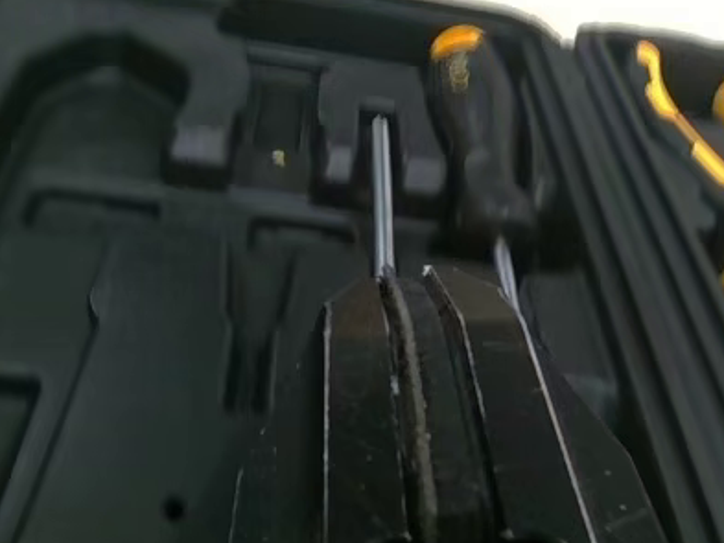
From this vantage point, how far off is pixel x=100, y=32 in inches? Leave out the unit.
7.4
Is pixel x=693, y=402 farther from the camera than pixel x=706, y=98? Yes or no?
no
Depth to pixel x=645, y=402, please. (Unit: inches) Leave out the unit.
5.1
